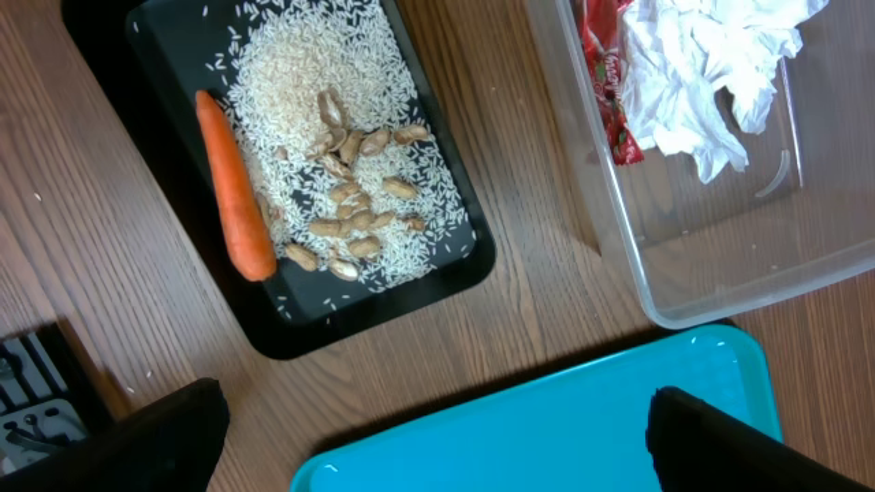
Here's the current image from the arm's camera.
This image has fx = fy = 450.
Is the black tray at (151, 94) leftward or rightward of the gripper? From what I can see, left.
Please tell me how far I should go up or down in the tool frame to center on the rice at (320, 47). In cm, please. For the arm to point straight at the rice at (320, 47), its up/down shift in the gripper's frame is 6.3 cm up.
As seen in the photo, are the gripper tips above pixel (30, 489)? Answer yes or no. Yes.
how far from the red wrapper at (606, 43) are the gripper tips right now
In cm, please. About 25.9 cm straight-line.
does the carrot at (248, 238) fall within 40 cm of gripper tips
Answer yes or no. Yes.
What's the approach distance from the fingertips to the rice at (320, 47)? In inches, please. Roughly 10.0 in.
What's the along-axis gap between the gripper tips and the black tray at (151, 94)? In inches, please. The black tray at (151, 94) is 9.6 in ahead.
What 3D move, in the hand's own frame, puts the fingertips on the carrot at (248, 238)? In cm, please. It's 13.3 cm left, 5.8 cm down and 20.9 cm forward.
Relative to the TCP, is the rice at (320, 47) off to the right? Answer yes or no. No.
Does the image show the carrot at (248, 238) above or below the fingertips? In the image, the carrot at (248, 238) is above the fingertips.
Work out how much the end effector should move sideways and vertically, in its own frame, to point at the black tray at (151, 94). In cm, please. It's 19.7 cm left and 3.4 cm up.
